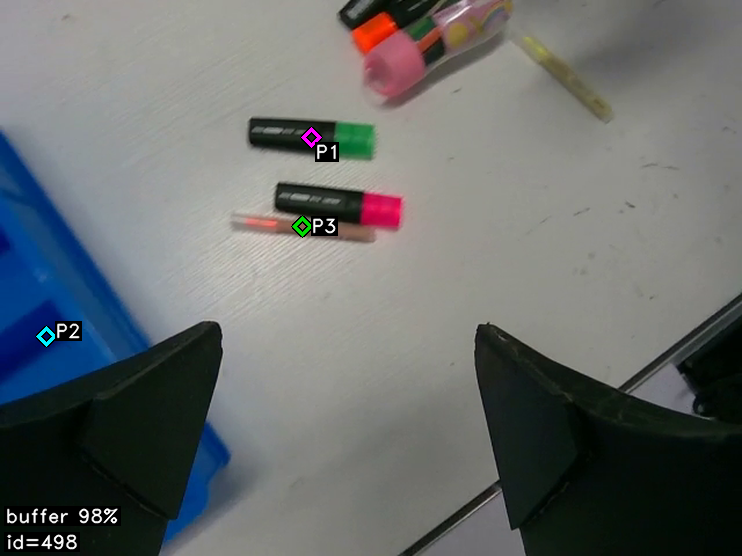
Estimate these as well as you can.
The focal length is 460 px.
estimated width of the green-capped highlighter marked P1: 26 mm
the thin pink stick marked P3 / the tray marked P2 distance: 215 mm
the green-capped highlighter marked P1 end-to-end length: 105 mm
